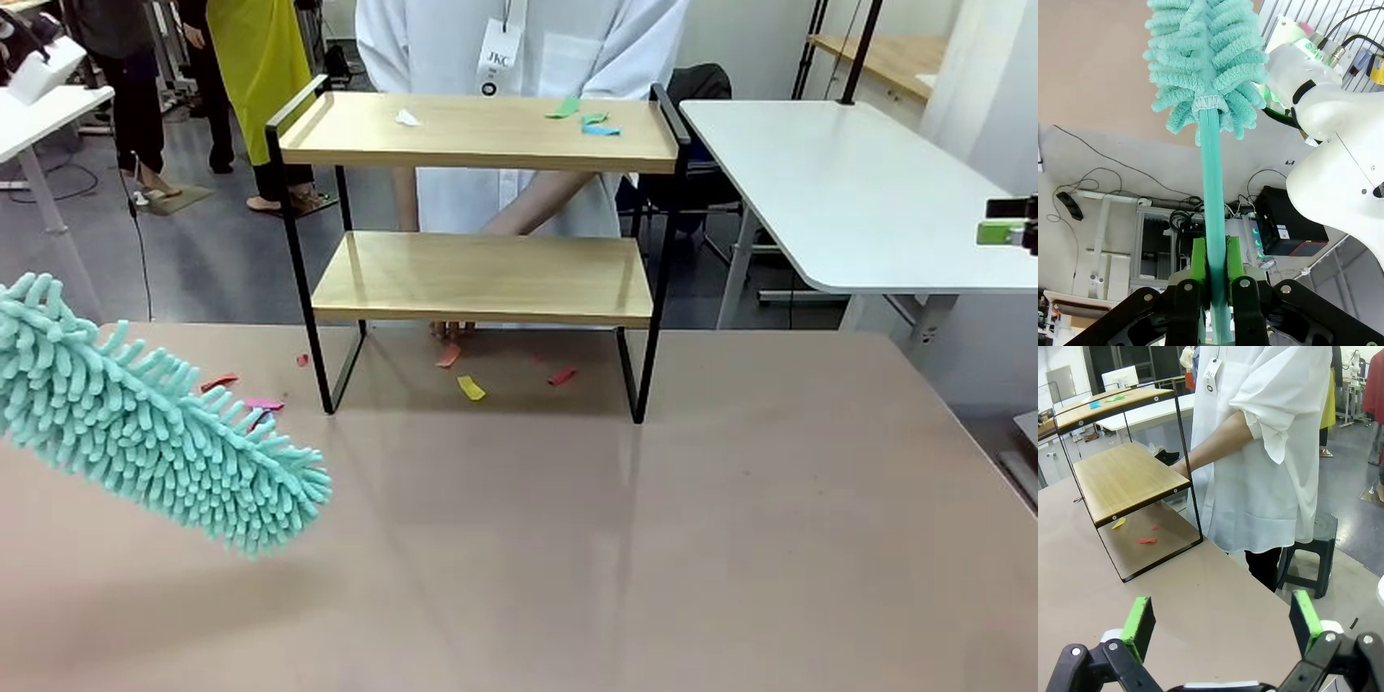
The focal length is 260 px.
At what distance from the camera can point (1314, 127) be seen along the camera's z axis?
1.429 feet

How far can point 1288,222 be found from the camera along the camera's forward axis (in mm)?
1849

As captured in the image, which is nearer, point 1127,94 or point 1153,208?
point 1127,94

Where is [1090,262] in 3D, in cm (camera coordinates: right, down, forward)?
(-144.7, 108.0, 279.1)

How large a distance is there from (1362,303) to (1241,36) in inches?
136.22

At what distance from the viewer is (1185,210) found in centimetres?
209.8

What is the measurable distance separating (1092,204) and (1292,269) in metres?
2.713

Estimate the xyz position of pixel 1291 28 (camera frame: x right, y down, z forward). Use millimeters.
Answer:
(188, -334, 523)

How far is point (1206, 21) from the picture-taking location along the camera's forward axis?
0.407 ft

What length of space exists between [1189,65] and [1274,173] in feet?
6.170

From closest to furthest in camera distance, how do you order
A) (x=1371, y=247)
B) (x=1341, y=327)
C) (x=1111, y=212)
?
(x=1341, y=327) < (x=1371, y=247) < (x=1111, y=212)

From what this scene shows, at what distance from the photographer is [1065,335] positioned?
14.368ft

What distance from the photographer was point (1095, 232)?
7.599ft

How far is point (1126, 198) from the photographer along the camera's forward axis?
193.7cm

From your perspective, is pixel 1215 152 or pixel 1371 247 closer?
pixel 1215 152

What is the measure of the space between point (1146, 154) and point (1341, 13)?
1.439 m

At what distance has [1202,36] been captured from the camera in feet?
0.399

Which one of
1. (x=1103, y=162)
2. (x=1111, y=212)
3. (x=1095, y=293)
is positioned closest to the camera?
(x=1095, y=293)

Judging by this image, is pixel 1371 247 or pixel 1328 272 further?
pixel 1328 272

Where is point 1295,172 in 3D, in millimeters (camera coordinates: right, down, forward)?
(133, -1, 397)

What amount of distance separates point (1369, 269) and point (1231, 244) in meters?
3.317

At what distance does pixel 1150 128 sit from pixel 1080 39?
0.770ft

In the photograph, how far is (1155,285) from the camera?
5.118ft
